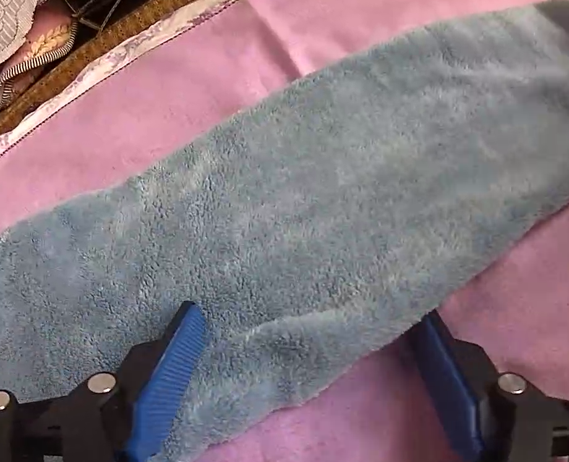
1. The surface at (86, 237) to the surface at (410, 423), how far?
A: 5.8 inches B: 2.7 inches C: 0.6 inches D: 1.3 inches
A
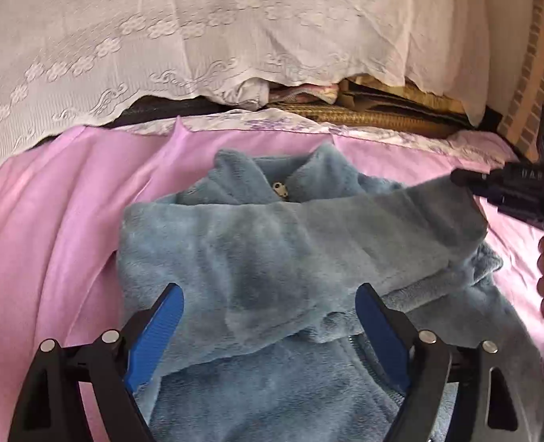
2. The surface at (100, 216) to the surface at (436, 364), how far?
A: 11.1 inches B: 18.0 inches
A
